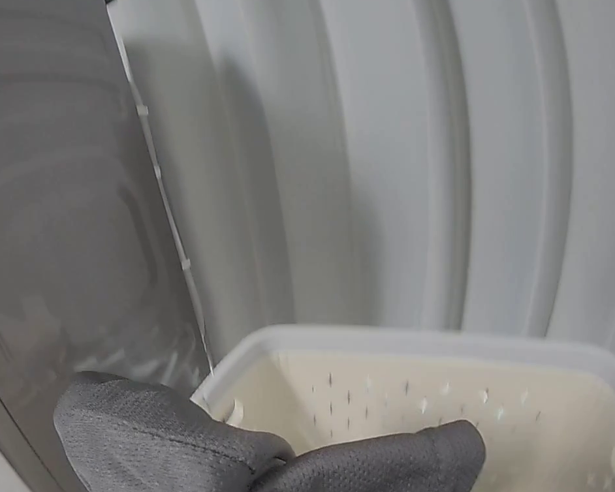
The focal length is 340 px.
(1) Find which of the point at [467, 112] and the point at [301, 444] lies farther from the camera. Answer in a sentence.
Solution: Out of the point at [467, 112] and the point at [301, 444], the one further from the camera is the point at [467, 112].
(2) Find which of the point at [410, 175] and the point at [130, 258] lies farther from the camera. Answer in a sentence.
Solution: Out of the point at [410, 175] and the point at [130, 258], the one further from the camera is the point at [410, 175].
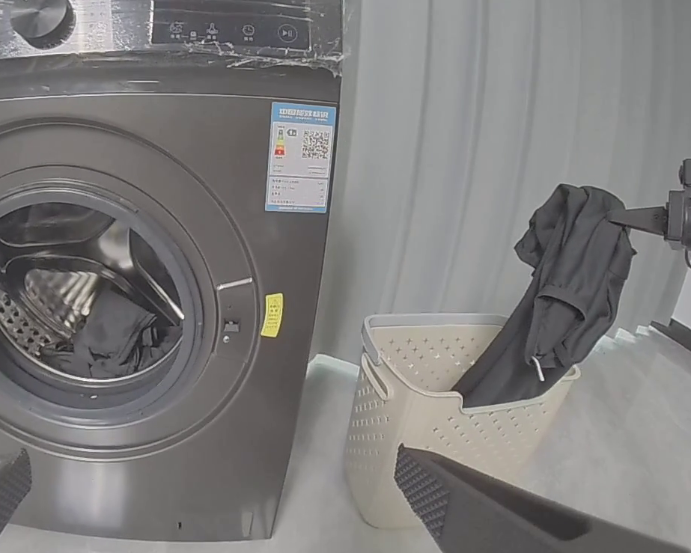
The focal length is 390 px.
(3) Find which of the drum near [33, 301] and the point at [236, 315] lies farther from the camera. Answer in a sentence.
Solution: Out of the drum near [33, 301] and the point at [236, 315], the one further from the camera is the drum near [33, 301].
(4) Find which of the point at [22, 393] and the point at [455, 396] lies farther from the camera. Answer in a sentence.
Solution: Out of the point at [22, 393] and the point at [455, 396], the one further from the camera is the point at [455, 396].
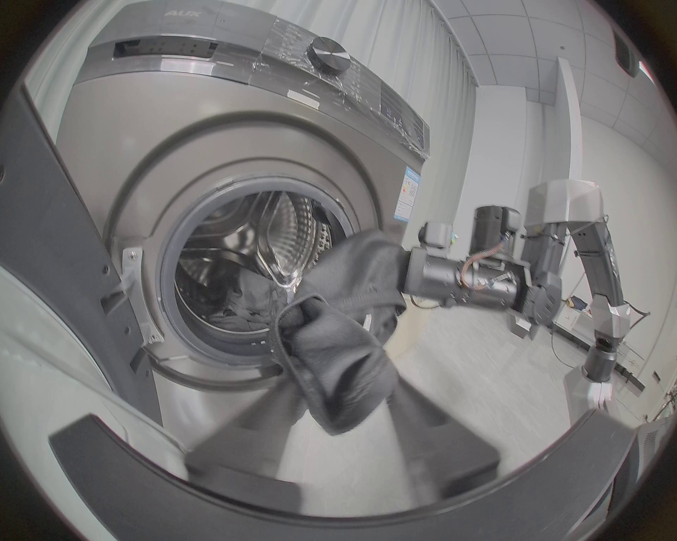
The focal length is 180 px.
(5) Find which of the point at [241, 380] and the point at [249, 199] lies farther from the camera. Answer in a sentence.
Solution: Out of the point at [241, 380] and the point at [249, 199], the one further from the camera is the point at [249, 199].
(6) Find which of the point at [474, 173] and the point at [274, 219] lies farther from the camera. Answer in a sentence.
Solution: Out of the point at [474, 173] and the point at [274, 219], the one further from the camera is the point at [474, 173].
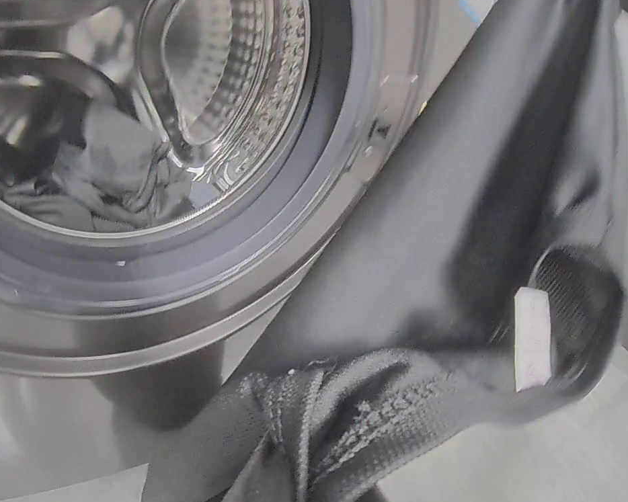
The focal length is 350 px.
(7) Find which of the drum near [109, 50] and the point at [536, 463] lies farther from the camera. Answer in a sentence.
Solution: Out of the drum near [109, 50] and the point at [536, 463], the one further from the camera is the point at [536, 463].
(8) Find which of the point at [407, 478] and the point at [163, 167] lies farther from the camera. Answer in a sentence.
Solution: Out of the point at [407, 478] and the point at [163, 167], the one further from the camera is the point at [407, 478].
